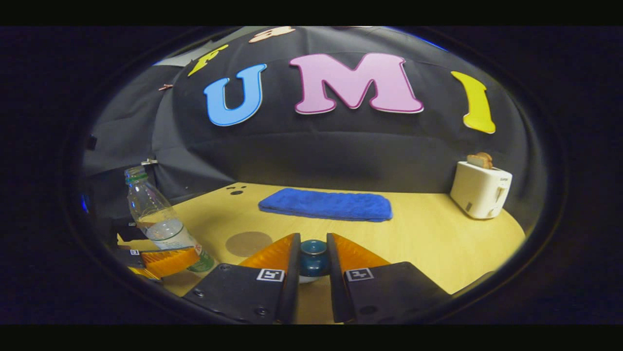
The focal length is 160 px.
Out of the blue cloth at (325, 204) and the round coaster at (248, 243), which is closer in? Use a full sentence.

Between the blue cloth at (325, 204) and the round coaster at (248, 243), the one closer to the camera is the round coaster.

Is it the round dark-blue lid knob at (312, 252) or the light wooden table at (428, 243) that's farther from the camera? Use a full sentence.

Out of the round dark-blue lid knob at (312, 252) and the light wooden table at (428, 243), the one further from the camera is the light wooden table.

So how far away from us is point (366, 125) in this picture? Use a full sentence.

The estimated depth of point (366, 125) from the camera is 43.8 centimetres.

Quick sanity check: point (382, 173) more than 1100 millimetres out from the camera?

No.

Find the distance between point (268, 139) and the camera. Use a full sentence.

The depth of point (268, 139) is 55.5 centimetres.

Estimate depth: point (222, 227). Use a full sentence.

The camera sees point (222, 227) at a depth of 34.3 centimetres.

